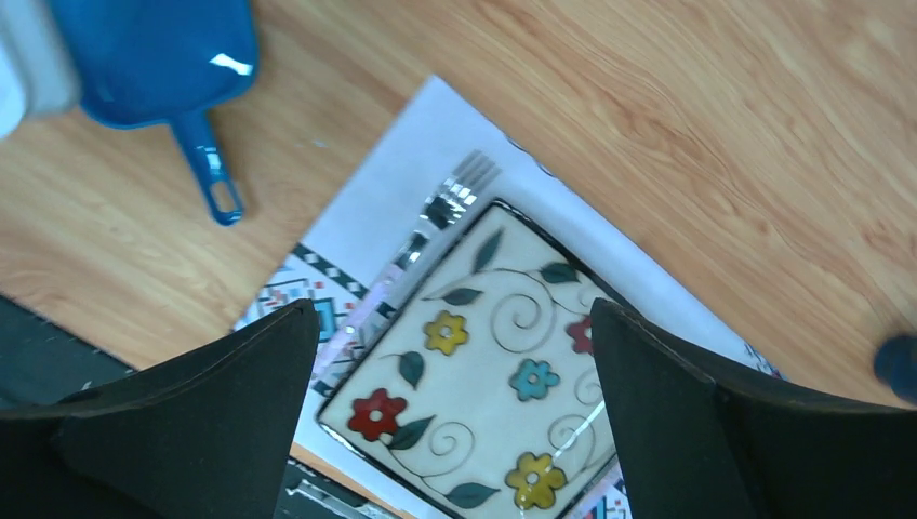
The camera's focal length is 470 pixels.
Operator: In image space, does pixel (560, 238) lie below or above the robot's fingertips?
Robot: Above
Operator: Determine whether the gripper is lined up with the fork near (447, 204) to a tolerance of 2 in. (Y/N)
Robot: N
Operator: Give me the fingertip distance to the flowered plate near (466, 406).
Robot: 9.0 in
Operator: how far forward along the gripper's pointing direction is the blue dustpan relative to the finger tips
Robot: 8.4 in
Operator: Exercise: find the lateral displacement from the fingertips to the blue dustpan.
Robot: Left by 7.3 in
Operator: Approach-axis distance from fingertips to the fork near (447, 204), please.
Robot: 6.4 in
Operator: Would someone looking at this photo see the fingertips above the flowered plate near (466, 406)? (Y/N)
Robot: Y
